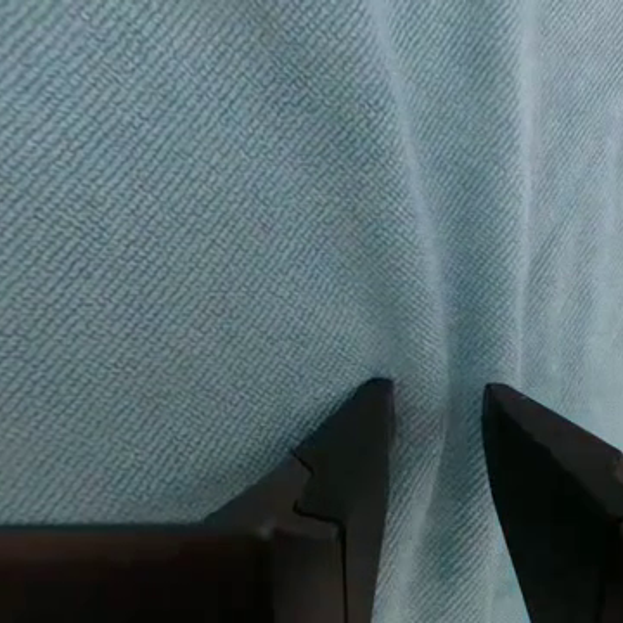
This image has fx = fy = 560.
The distance from the fingertips to the teal cloth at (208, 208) is 0.057 m.
